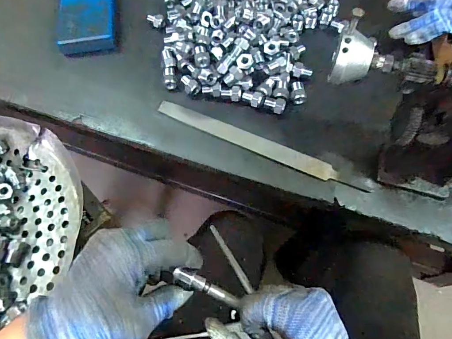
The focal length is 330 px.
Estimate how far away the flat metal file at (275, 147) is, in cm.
45.1
